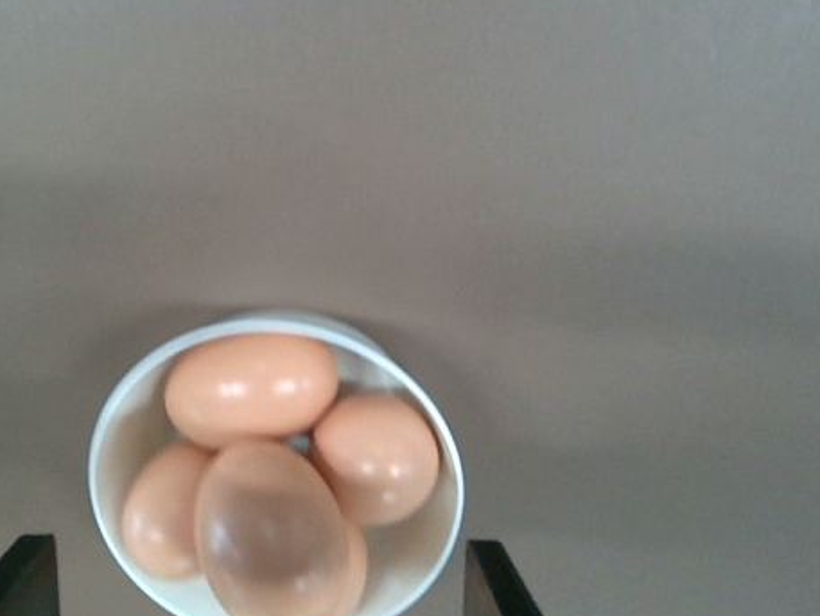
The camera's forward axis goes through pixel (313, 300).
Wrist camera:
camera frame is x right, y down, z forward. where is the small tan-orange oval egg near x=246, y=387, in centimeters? (-2.1, 2.7, 21.7)
